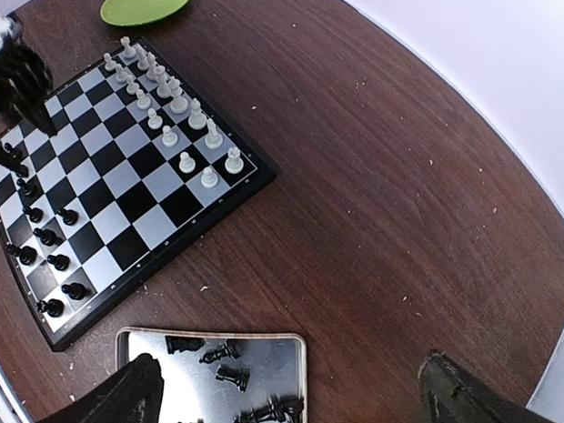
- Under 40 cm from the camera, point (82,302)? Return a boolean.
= true
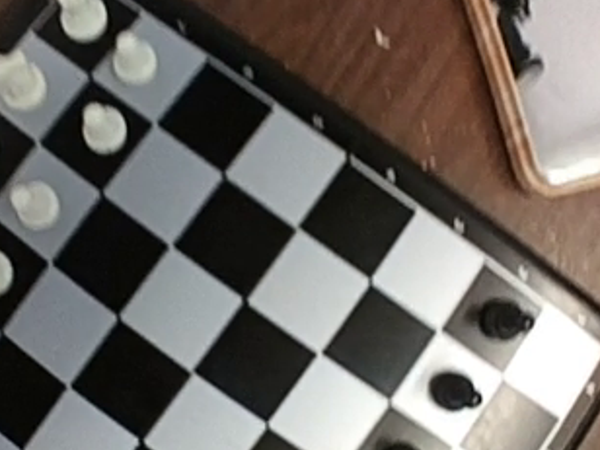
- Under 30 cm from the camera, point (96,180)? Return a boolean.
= true
